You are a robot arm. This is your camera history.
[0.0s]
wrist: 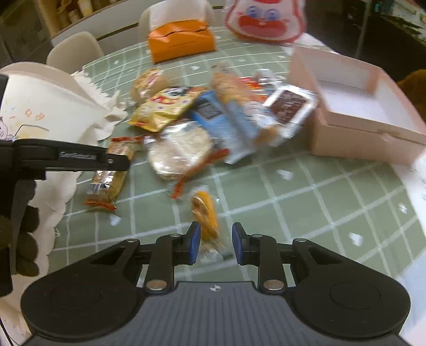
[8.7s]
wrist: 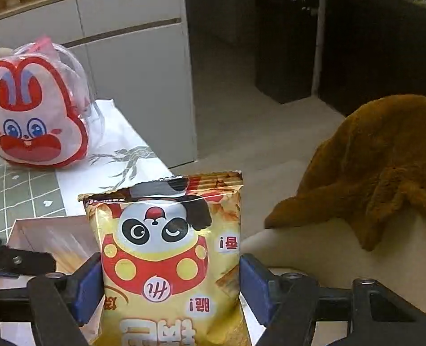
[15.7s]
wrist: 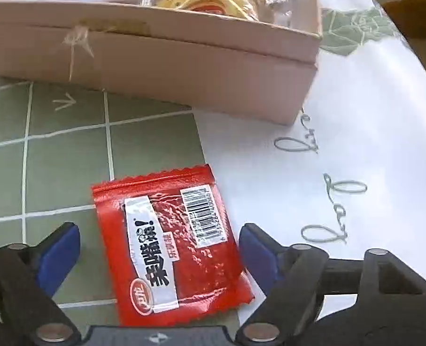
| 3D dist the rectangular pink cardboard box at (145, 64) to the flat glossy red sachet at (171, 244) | 4 inches |
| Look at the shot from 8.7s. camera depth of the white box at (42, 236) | 15 inches |
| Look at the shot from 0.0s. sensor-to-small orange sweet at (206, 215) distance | 7 inches |
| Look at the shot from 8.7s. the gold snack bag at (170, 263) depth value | 4 inches |
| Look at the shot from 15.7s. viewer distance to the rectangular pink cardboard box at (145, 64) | 7 inches |
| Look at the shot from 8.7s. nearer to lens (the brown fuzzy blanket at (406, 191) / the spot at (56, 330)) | The spot at (56, 330) |
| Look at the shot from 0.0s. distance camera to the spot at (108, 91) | 14 inches |
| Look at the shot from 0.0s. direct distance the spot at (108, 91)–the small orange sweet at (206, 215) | 15 inches |
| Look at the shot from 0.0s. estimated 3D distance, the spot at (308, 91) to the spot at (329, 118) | 2 inches |
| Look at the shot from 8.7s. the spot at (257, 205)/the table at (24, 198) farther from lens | The spot at (257, 205) |
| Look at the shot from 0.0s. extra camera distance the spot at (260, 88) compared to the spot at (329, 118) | 5 inches |
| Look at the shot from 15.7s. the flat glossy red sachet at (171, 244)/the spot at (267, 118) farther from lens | The spot at (267, 118) |
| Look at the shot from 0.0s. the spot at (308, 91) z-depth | 8 inches |
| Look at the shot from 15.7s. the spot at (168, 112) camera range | 8 inches |
